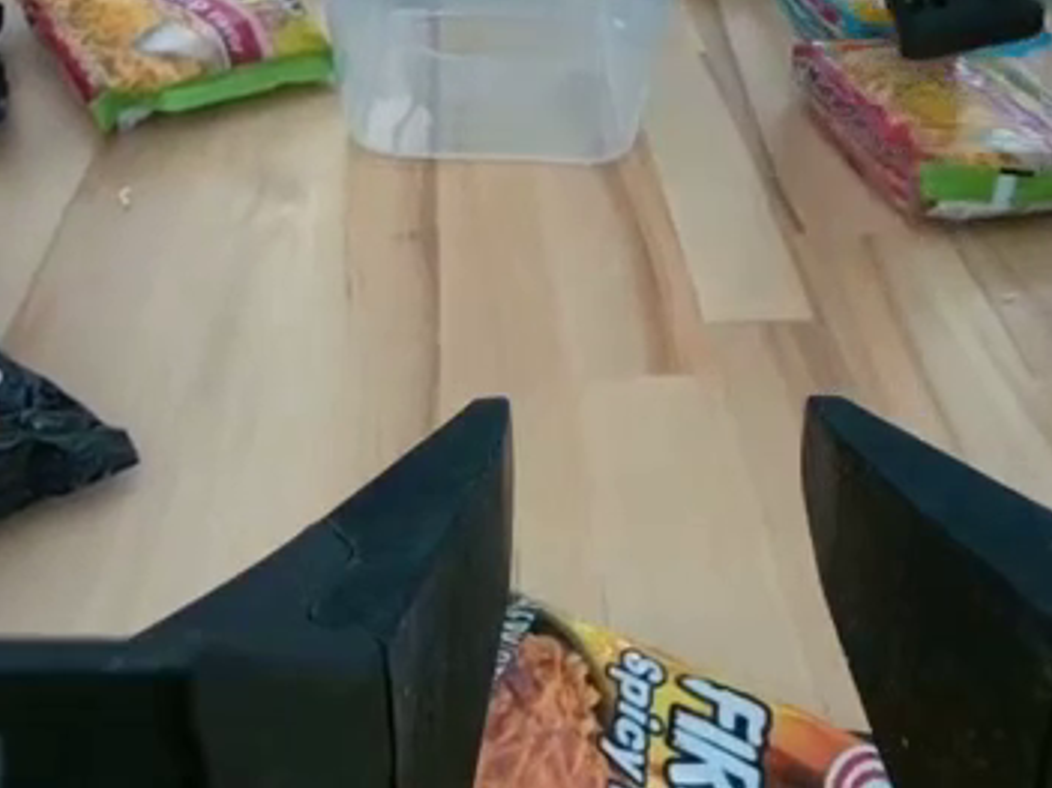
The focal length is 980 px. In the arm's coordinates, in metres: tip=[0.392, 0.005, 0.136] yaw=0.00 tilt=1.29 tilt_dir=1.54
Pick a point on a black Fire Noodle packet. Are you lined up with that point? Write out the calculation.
Black Fire Noodle packet: at (657, 726)
Where the gripper would land if lowered straight down: below the picture
Gap right in the picture ≈ 0.016 m
Gap up in the picture ≈ 0.026 m
Picture right, in the arm's axes = (cos(yaw), sin(yaw)) = (cos(0.00), sin(0.00)) = (1.000, 0.000)
Picture up, in the arm's axes = (-sin(yaw), cos(yaw)) = (0.000, 1.000)
Move = gap right · picture right + gap up · picture up = 0.016 · (1.000, 0.000) + 0.026 · (0.000, 1.000) = (0.016, 0.026) m
Goal = tip + move = (0.392, 0.005) + (0.016, 0.026) = (0.408, 0.031) m
Distance to move = √(0.016² + 0.026²) = 0.031 m
Lined up (within 0.02 m)? 0.031 ≥ 0.02, so no
